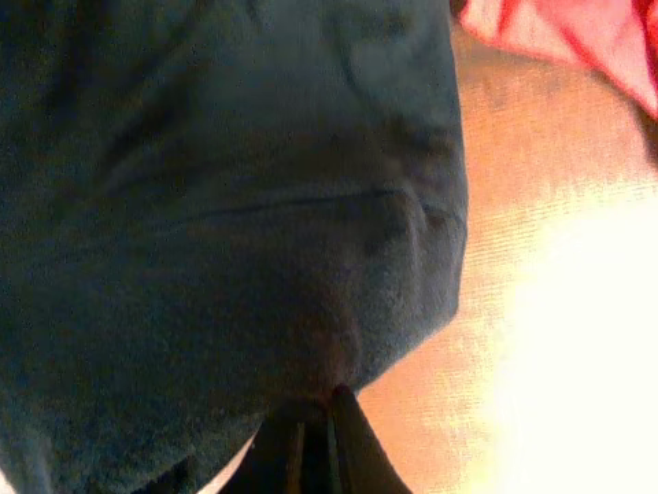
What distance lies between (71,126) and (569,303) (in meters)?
0.26

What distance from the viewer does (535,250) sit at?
0.23 meters

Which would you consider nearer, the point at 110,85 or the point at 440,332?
the point at 110,85

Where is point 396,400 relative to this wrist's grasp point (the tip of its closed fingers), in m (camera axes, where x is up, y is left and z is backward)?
(-0.055, -0.043, -0.167)

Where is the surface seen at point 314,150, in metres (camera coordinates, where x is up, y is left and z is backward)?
(0.043, 0.007, -0.196)

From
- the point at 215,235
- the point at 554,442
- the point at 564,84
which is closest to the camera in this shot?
the point at 215,235

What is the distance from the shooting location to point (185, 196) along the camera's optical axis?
0.20 m

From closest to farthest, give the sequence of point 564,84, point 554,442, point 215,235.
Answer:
1. point 215,235
2. point 564,84
3. point 554,442

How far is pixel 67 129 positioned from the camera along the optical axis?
19.8 cm

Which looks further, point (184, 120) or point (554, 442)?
point (554, 442)

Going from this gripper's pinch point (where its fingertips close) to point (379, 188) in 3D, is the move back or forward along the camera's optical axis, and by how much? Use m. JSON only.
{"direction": "forward", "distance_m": 0.096}

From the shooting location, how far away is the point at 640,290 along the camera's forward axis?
0.23m

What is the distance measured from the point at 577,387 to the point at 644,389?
0.104ft

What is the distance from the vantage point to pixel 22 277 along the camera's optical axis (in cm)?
19.8

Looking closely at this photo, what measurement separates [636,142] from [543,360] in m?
0.12

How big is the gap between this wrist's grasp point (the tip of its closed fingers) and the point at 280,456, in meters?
0.03

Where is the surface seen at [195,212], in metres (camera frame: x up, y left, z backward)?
(0.016, 0.059, -0.196)

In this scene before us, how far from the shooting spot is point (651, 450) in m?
0.24

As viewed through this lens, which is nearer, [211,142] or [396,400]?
[211,142]

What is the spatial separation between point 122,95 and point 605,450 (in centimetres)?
30.5

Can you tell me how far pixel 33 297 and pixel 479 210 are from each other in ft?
0.72

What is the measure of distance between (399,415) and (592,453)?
105 mm

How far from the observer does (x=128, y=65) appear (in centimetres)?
19.7

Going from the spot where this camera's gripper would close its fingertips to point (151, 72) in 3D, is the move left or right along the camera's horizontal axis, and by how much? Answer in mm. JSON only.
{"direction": "left", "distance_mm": 77}

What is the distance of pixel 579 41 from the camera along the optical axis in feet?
0.65

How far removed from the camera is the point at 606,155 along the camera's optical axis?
0.719 feet

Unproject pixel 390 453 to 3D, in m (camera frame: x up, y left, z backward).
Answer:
(-0.124, -0.036, -0.269)
